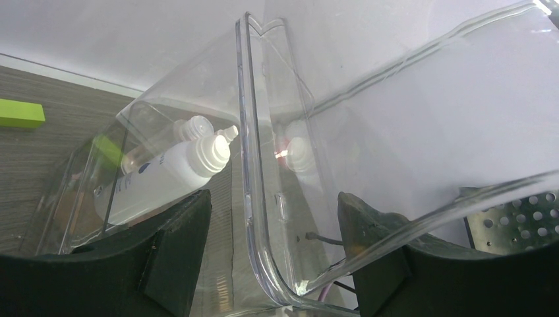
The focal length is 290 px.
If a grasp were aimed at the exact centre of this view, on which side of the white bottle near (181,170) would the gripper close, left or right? right
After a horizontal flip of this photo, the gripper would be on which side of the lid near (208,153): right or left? left
